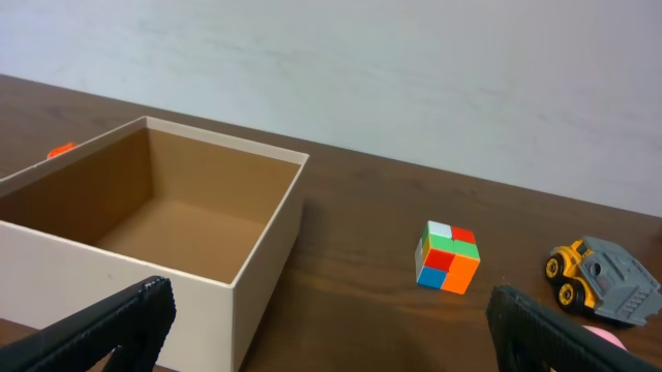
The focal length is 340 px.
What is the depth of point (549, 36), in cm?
47.4
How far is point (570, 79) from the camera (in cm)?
49.6
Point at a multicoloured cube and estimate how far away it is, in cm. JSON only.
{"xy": [447, 251], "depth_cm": 32.5}
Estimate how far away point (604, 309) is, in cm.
32.2
